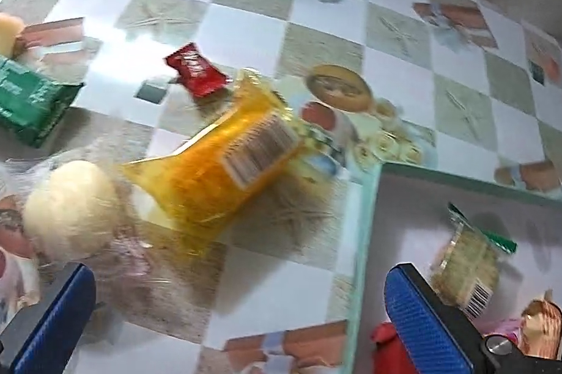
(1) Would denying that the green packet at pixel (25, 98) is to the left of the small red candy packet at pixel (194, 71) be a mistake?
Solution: Yes.
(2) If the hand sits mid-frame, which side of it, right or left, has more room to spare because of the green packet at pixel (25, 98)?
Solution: Right.
